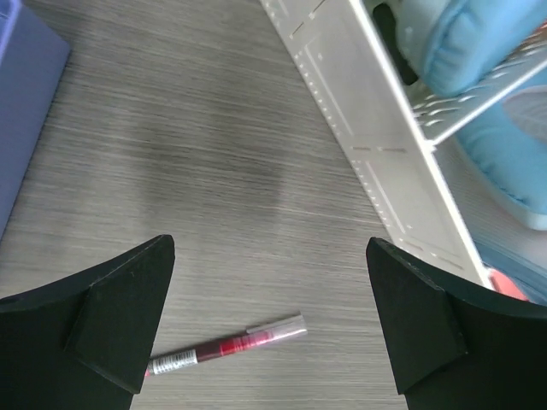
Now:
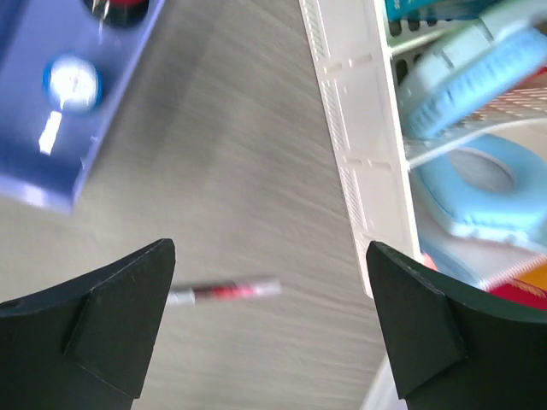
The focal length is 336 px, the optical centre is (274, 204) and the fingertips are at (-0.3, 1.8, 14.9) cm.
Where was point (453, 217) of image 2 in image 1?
[527, 205]
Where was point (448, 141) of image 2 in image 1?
[504, 85]
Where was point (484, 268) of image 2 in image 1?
out of view
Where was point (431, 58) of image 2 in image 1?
out of view
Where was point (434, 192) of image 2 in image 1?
[490, 171]
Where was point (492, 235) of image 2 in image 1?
out of view
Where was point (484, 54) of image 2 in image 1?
out of view
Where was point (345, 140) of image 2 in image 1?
[343, 122]
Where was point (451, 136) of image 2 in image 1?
[507, 76]
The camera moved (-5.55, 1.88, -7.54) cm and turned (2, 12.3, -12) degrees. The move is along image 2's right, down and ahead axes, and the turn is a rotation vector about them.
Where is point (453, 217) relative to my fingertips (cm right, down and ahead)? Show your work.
Match in image 1: (527, 205)
Lens distortion: small
Corrected for the turn = (527, 205) rotated by (-2, -12.3, 12) degrees = (423, 255)
Shift in y = 255 - 217 = 38 px
Pixels from centre = 255 - 204 = 51 px
Depth = (focal length * move down - pixels from centre * move ahead) / shift = (336 * 1.88 - 51 * (-7.54)) / 38 = (631.68 - (-384.54)) / 38 = 1016.22 / 38 = 26.7 cm
Right of the camera = (x - centre x) * depth / focal length = (453 - 274) * 26.7 / 336 = 14.2 cm
Down from the camera = (y - centre y) * depth / focal length = (217 - 204) * 26.7 / 336 = 1.0 cm
Offset = (right, down, depth) - fingertips = (14.2, 1.0, 26.7) - (-0.3, 1.8, 14.9) = (14.5, -0.8, 11.8) cm
Would the fingertips close on that exact spot? no
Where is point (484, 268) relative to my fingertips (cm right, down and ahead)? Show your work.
Match in image 1: out of view, so can't triangulate
Depth ~ 24.9 cm
Right of the camera = (x - centre x) * depth / focal length = (484 - 274) * 24.9 / 336 = 15.6 cm
Down from the camera = (y - centre y) * depth / focal length = (268 - 204) * 24.9 / 336 = 4.7 cm
Offset = (right, down, depth) - fingertips = (15.6, 4.7, 24.9) - (-0.3, 1.8, 14.9) = (15.9, 2.9, 10.0) cm
Would the fingertips close on that exact spot? no
